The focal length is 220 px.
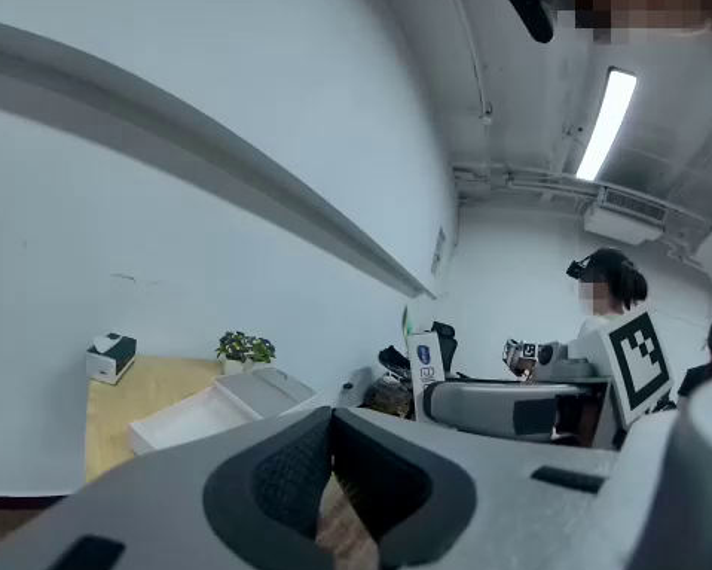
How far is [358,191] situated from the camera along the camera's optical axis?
1.08 m

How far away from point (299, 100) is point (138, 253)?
2.437 feet

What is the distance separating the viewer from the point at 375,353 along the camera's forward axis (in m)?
2.05

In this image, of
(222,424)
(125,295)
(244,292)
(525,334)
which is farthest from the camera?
(525,334)

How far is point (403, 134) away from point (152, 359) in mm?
1814

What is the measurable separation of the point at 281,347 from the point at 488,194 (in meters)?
3.33

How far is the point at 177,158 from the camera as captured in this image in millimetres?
512

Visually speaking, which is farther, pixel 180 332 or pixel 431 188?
pixel 431 188

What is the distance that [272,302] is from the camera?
95.3 centimetres

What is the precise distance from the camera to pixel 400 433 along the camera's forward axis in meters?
0.08

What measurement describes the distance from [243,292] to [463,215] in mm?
3421

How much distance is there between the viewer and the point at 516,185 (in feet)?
7.64

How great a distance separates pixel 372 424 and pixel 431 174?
7.557 ft

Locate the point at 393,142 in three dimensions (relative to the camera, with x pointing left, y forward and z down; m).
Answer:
(-0.246, 1.282, -0.885)

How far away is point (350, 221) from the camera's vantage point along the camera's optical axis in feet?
3.53

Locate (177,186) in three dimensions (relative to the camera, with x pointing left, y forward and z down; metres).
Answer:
(0.535, 0.536, -0.315)

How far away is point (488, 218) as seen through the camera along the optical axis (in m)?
3.11

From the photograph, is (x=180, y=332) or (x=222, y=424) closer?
(x=222, y=424)

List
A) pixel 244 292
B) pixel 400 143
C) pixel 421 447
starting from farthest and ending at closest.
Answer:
pixel 400 143
pixel 244 292
pixel 421 447

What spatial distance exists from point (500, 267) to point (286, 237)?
9.937 ft

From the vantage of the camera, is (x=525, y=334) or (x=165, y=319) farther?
(x=525, y=334)

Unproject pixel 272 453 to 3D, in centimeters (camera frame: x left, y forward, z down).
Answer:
(2.7, 6.0, 5.7)

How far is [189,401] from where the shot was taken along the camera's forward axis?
14.34 inches
